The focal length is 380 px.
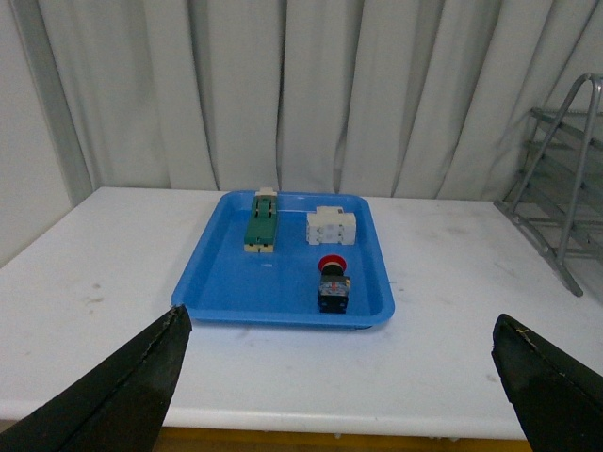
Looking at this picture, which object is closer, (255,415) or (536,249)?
(255,415)

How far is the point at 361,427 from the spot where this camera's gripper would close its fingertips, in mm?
305

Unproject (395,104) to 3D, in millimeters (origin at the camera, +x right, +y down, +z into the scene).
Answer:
(160, -215, 637)

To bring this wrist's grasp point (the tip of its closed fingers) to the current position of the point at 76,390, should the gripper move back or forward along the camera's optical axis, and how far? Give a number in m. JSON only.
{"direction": "back", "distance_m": 0.034}

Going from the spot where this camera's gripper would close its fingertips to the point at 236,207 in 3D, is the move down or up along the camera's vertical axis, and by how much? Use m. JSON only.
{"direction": "up", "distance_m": 0.065}

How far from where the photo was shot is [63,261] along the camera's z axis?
55.1cm

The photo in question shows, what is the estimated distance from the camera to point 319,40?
585 millimetres

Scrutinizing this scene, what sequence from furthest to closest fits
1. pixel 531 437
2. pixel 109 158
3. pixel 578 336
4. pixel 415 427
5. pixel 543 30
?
pixel 109 158 → pixel 543 30 → pixel 578 336 → pixel 415 427 → pixel 531 437

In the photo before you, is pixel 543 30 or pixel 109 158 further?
pixel 109 158

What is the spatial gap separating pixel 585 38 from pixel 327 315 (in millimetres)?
585

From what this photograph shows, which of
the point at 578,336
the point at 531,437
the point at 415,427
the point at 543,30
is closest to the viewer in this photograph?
the point at 531,437

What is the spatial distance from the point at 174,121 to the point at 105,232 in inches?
8.75

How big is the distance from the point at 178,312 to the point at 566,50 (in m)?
0.728

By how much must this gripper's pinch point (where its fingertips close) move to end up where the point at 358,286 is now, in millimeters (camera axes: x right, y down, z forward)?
(70, 55, 417)

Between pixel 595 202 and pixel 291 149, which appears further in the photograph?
pixel 291 149

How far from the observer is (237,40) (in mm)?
580

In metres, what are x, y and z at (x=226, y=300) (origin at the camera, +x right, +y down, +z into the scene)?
(-0.096, 0.090, 0.486)

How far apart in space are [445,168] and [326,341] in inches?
17.65

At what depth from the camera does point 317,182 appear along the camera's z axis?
0.729 m

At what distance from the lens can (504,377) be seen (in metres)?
0.094

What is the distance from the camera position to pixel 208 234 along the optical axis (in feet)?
1.835

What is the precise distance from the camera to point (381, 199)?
755 mm

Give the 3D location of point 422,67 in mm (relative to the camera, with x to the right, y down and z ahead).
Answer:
(198, -268, 610)

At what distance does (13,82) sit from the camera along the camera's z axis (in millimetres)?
551

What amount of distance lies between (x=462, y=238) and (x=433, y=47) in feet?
1.024

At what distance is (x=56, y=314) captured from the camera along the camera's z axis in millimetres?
457

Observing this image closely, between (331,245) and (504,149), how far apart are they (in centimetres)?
37.3
